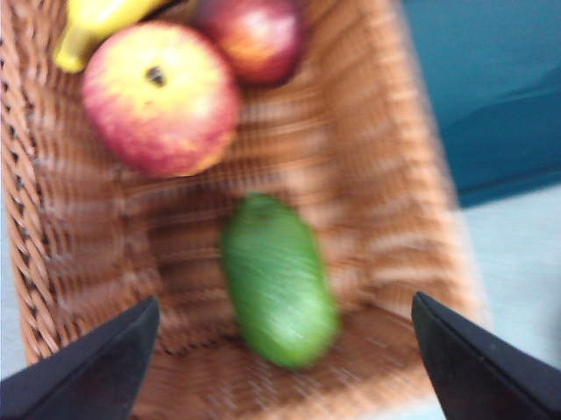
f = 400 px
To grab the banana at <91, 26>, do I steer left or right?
left
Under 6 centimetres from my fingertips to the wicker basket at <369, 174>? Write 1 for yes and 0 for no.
0
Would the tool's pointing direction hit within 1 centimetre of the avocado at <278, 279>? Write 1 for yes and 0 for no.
0
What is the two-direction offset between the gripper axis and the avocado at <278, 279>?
5 millimetres to the left, 23 millimetres down
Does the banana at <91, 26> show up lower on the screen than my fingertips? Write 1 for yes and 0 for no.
0
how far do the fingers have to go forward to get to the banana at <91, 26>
around 116 millimetres
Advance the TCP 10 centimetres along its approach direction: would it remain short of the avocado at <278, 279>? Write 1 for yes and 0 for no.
0
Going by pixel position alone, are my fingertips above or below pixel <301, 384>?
above
